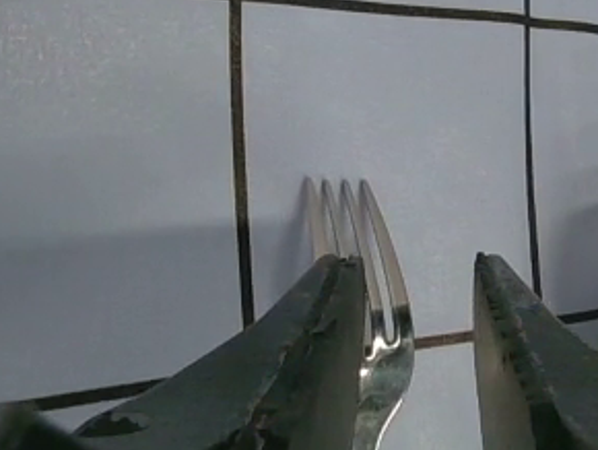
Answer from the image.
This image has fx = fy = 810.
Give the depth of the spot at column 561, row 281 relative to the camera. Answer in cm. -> 21.7 cm
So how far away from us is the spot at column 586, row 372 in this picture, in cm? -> 8.7 cm
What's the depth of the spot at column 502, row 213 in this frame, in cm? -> 20.9 cm
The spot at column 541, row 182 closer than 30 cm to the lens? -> yep
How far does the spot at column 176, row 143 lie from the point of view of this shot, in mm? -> 174 mm
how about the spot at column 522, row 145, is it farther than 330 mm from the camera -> nope
